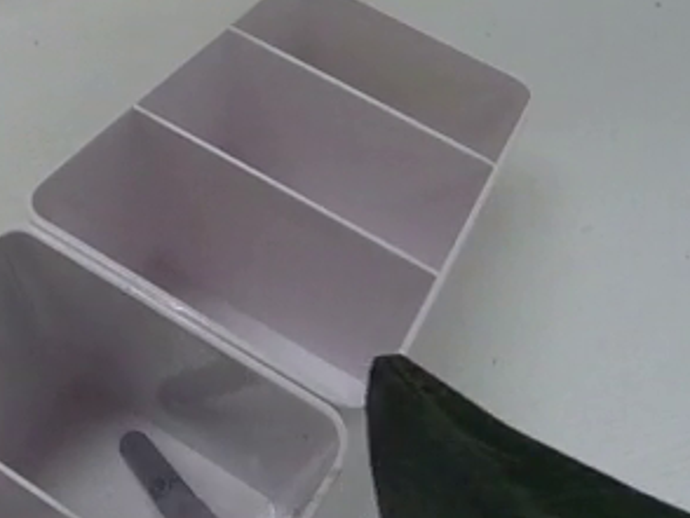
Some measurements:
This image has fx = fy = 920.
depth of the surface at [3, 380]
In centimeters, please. Around 23.1 centimeters.
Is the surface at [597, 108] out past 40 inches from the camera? No.
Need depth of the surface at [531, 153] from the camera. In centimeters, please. Around 38.6 centimeters.
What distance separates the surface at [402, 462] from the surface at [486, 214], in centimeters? Around 25.2 centimeters.
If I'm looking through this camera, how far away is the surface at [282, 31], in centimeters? Around 31.3 centimeters.
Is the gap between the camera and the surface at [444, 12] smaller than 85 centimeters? Yes.
